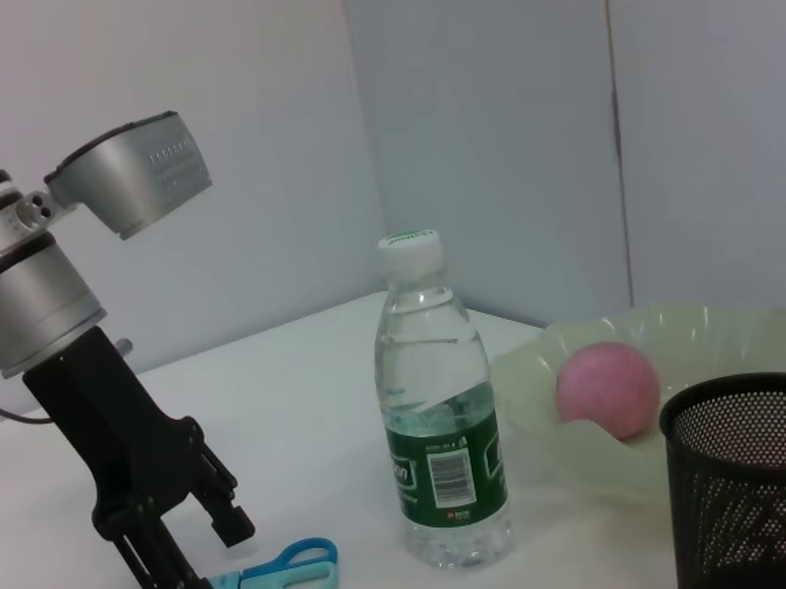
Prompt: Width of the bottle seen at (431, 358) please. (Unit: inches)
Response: 2.3 inches

